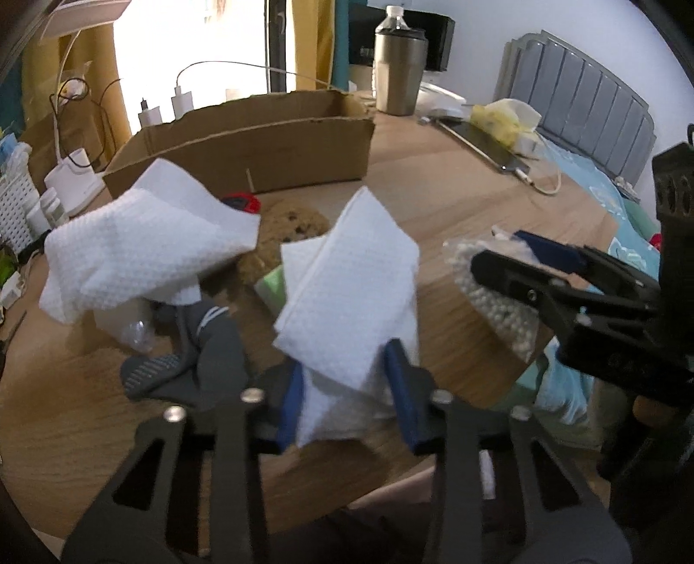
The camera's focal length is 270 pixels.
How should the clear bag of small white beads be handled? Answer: Grip it gently and keep it upright so the bag doesn't tear and spill the beads.
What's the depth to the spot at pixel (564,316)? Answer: 75 millimeters.
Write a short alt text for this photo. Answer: Grippers working over a cluttered wooden table
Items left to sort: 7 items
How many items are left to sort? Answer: There are 7 items left to sort.
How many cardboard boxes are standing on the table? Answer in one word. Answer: One
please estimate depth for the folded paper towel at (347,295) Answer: 113 millimeters.
